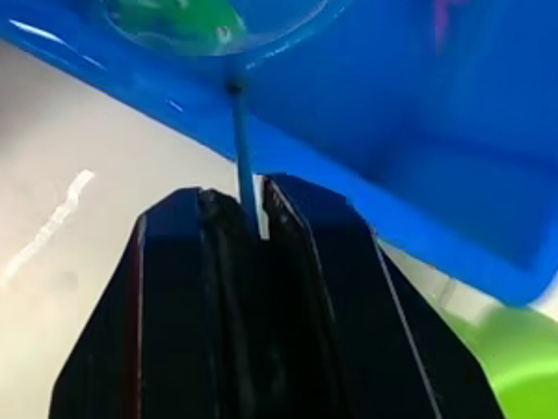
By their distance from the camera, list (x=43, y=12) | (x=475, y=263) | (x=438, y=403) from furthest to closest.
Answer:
(x=475, y=263) → (x=43, y=12) → (x=438, y=403)

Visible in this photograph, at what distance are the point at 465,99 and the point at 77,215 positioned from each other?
0.421ft

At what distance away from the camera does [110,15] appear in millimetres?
188

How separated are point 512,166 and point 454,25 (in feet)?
0.179

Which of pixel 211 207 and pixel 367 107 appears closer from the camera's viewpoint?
pixel 211 207

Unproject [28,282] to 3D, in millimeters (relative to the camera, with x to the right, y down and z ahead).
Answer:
(-70, 20, 203)

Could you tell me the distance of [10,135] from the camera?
18.6cm

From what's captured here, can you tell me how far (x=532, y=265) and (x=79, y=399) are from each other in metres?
0.173

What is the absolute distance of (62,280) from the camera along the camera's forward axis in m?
0.208

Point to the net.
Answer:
(237, 8)

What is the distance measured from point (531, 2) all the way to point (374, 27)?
0.051 meters

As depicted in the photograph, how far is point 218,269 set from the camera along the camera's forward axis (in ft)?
0.242

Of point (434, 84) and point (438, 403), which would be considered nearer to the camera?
point (438, 403)

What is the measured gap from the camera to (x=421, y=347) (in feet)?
0.213

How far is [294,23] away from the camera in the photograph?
217 mm

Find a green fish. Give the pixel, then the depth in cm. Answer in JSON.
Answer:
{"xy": [181, 12], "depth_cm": 19.7}

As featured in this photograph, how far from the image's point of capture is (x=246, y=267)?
0.077m

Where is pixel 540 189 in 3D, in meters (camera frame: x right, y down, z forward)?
(0.074, -0.006, 0.217)

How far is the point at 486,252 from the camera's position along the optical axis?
206 millimetres
